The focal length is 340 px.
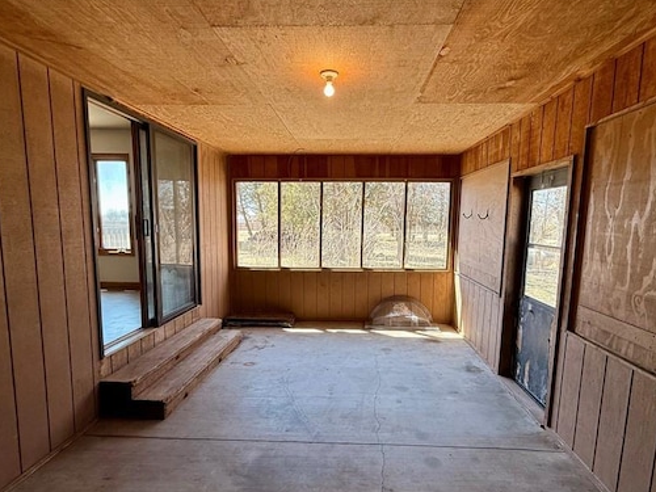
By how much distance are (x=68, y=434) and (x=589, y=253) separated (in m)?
3.49

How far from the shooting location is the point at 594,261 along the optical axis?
6.38 ft

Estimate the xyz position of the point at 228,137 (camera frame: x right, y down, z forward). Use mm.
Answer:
(-1106, -1217, 4060)

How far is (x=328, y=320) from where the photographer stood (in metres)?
5.18

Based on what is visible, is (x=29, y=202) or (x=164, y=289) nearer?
(x=29, y=202)

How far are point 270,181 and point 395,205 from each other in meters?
1.85

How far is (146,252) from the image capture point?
3241mm

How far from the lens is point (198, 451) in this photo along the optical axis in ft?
7.06

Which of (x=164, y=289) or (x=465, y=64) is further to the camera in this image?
(x=164, y=289)

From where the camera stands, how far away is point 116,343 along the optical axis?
2907mm

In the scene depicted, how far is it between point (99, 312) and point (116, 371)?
20.9 inches

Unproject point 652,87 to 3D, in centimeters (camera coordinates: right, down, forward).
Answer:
(157, -76, 161)

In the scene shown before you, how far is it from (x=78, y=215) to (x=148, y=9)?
145cm

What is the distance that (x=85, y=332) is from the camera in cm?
245

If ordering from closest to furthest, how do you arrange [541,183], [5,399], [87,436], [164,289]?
[5,399] < [87,436] < [541,183] < [164,289]

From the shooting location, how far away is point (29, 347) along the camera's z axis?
202 centimetres

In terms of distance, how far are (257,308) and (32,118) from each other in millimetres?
3650

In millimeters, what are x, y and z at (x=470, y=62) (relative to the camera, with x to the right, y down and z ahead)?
(822, -1044, 1984)

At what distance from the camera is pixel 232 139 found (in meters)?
4.19

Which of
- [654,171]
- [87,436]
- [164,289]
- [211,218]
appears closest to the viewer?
[654,171]

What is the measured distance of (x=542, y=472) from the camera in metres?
1.88

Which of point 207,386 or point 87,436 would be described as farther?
point 207,386

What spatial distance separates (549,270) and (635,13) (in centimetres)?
173
